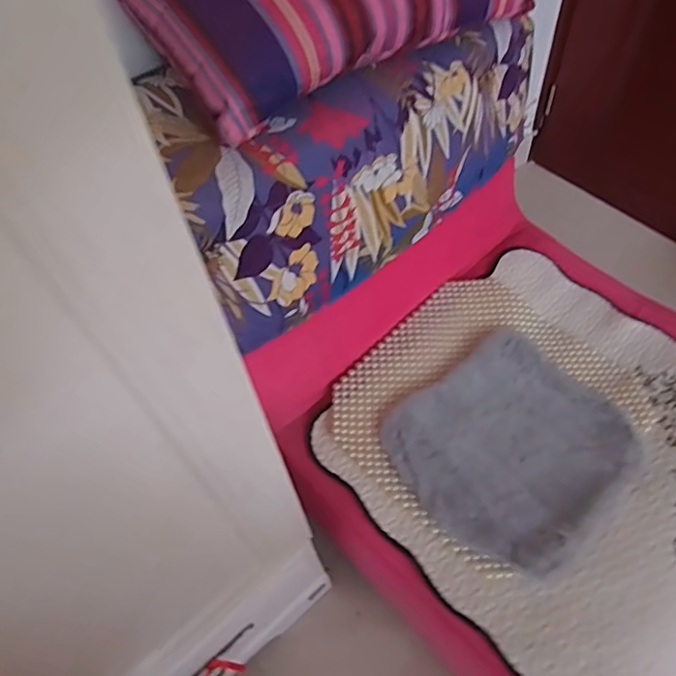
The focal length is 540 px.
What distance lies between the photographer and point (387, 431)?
2.909ft

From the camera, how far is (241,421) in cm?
47.6

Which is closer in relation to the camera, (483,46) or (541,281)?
(483,46)

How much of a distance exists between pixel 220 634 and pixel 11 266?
748 mm

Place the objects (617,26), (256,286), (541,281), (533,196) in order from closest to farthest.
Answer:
(256,286) → (541,281) → (617,26) → (533,196)

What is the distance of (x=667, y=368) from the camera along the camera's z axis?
91.5 centimetres

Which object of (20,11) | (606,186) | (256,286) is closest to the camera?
(20,11)

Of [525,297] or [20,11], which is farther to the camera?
[525,297]

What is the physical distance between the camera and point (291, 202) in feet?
2.326

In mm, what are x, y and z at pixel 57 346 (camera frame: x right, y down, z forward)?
(-168, 4, 340)

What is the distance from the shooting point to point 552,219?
5.730 feet

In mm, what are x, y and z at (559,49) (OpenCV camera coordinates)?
(637, -829, 1456)

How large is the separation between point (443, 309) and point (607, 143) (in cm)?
92.9

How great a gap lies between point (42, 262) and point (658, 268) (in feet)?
5.546

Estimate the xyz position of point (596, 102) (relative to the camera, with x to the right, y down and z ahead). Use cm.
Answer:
(74.7, -68.2, 146.9)

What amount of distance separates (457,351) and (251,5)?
0.635 metres

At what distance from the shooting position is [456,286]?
1.034 m

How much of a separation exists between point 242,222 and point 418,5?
38.3 cm

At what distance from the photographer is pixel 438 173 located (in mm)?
873

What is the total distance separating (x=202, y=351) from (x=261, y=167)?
36.2 cm

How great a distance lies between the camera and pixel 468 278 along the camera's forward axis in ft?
3.465

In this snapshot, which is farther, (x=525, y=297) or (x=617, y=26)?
(x=617, y=26)

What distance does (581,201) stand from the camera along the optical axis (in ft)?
5.484
